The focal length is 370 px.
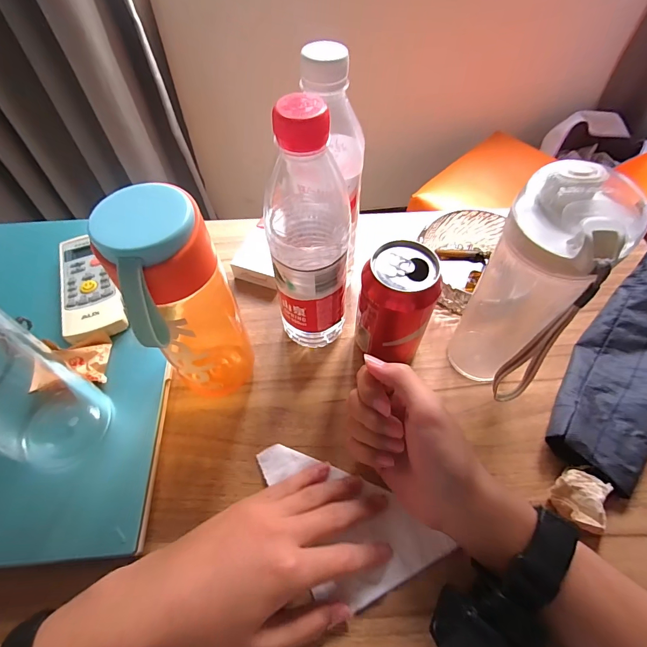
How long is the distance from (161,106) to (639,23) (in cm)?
133.7

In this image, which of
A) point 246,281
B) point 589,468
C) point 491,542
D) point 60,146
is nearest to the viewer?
point 491,542

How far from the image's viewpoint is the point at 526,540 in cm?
23.0

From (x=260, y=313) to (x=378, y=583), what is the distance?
26.4 centimetres

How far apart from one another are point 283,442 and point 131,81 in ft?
3.103

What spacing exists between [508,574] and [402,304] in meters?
0.189

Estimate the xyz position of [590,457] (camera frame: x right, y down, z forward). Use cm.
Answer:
(21.3, 10.6, 29.4)

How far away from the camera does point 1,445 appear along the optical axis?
0.290m

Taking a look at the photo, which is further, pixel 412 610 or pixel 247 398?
pixel 247 398

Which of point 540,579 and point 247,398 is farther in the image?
point 247,398

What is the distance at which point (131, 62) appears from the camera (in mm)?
837

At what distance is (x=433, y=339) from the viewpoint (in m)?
0.382

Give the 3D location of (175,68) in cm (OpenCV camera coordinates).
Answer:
(-38.6, -66.8, 96.6)

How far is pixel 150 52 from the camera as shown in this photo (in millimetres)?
833

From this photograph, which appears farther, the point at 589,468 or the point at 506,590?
the point at 589,468

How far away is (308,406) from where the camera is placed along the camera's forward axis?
0.344m

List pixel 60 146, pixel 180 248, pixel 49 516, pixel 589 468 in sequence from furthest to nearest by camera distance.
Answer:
1. pixel 60 146
2. pixel 589 468
3. pixel 49 516
4. pixel 180 248

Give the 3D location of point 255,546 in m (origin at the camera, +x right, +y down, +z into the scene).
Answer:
(-0.043, 0.143, 0.237)

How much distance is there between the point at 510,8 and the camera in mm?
1173

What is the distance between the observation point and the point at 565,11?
3.673 feet

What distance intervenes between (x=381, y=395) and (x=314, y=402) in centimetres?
9.7

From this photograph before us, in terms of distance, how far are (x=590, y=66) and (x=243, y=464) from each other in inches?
61.95

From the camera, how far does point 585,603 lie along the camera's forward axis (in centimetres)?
21.3
